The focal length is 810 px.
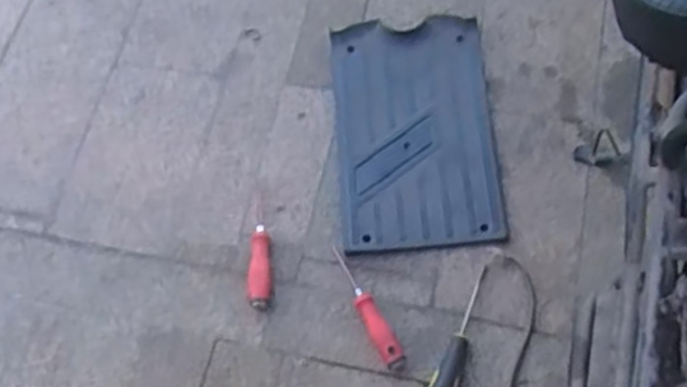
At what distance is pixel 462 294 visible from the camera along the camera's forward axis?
1.134 meters

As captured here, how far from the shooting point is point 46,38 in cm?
141.9

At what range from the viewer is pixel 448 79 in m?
1.301

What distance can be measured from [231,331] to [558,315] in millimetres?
457

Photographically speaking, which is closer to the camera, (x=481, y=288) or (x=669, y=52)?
(x=669, y=52)

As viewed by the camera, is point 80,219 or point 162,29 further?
point 162,29

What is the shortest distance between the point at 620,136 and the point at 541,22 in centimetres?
25.5

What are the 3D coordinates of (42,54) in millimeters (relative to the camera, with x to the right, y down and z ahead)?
(-507, -235, 1406)

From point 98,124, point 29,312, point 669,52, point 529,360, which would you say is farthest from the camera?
point 98,124

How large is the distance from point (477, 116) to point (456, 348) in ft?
1.242

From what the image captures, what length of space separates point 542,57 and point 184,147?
592 mm

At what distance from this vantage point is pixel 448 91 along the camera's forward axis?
1.293 meters

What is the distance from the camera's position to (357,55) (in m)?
1.330

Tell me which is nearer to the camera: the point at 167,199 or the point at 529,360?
the point at 529,360

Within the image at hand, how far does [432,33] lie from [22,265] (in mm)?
734

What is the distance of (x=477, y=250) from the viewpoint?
3.795 feet

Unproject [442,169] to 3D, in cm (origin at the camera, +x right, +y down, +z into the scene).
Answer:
(15.2, -3.6, 123.4)

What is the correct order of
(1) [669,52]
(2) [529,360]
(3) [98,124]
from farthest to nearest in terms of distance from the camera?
1. (3) [98,124]
2. (2) [529,360]
3. (1) [669,52]

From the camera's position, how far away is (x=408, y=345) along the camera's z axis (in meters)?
1.103

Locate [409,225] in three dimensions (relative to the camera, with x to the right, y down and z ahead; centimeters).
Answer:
(9.7, 4.8, 118.1)

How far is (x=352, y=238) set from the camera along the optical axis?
1180mm

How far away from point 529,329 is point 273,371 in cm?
35.6

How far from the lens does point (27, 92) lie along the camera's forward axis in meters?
1.367
